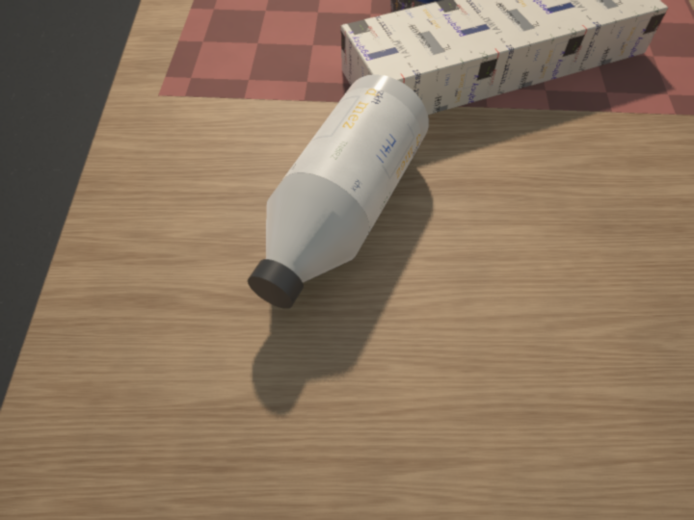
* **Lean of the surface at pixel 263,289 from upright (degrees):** 0
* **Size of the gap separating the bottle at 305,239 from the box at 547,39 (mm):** 12
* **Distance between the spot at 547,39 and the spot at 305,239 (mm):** 263
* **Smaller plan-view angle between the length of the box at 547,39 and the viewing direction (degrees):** 69
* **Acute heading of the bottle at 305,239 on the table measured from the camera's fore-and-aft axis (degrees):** 27
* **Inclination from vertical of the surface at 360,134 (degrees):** 81
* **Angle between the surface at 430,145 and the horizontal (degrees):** 0
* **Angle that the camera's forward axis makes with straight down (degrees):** 33
